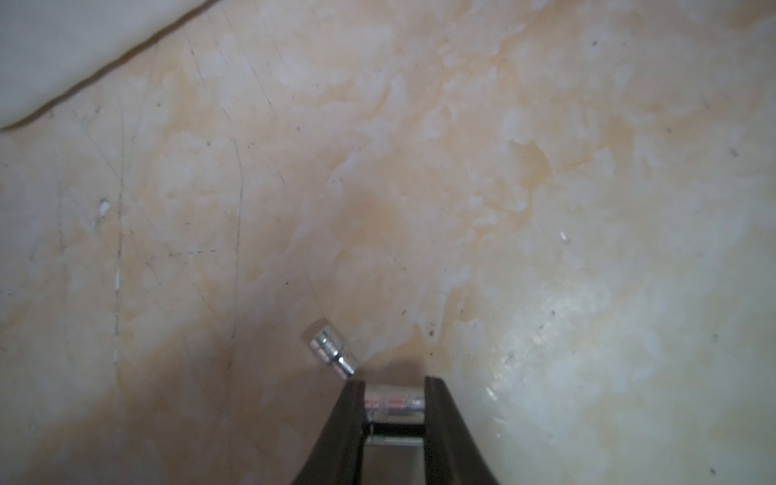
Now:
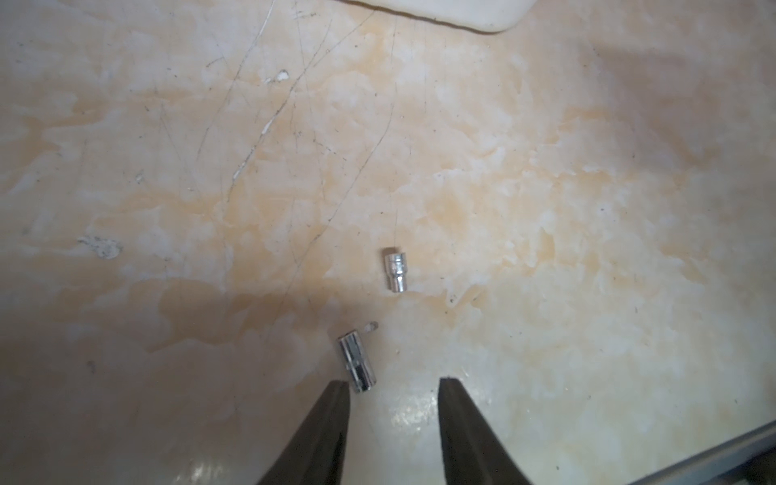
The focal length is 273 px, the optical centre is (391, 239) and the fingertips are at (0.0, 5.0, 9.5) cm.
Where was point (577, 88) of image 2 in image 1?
out of view
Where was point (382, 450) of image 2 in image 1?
out of view
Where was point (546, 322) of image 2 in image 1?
[585, 271]
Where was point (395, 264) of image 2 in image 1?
[323, 348]
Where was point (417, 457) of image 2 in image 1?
out of view
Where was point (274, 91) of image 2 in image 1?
[105, 232]
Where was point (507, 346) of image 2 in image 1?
[542, 343]
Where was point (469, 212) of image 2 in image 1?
[396, 200]
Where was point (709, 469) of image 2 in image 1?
out of view
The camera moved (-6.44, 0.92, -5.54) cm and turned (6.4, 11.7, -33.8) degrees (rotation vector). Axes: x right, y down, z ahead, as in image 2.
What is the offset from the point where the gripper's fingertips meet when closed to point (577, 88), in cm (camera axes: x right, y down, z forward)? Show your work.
Same point in image 1: out of view, so can't triangulate
Depth by eye ≈ 22.1 cm
Right of the camera ≈ 15.1 cm
Down from the camera ≈ -11.5 cm
Offset = (right, down, depth) − fingertips = (15.1, -11.5, 22.1) − (0.0, 5.0, 9.5) = (15.1, -16.5, 12.6) cm
Between the fingers? no
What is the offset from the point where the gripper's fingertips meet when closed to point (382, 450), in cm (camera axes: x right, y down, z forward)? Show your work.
Same point in image 1: out of view, so can't triangulate
Depth by eye ≈ 13.2 cm
Right of the camera ≈ -0.4 cm
Down from the camera ≈ 9.6 cm
Offset = (right, down, depth) − fingertips = (-0.4, 9.6, 13.2) − (0.0, 5.0, 9.5) = (-0.4, 4.6, 3.7) cm
Between the fingers? no
